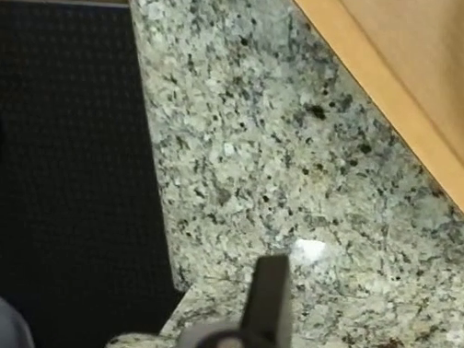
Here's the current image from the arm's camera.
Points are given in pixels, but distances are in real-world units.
- How far would I have to move to get from point (272, 232) to point (48, 228) in a straight line?
- approx. 1404 mm
- Not the pixel distance, the real one: how far is point (19, 41) from point (434, 39)?
- approx. 1338 mm
- What distance separates point (359, 65) from the camera?
- approx. 430 mm
- How far is point (340, 39) to point (374, 130)?
- approx. 67 mm
- Order point (374, 130) and point (272, 232) by distance to the camera: which is closest?
- point (374, 130)
- Going by depth from the camera, is point (434, 39) the nearer one relative to point (19, 41)? True or false?
- true
- Estimate the camera's range to point (48, 228).
- approx. 1836 mm
- What's the depth to point (340, 39)?
- approx. 427 mm
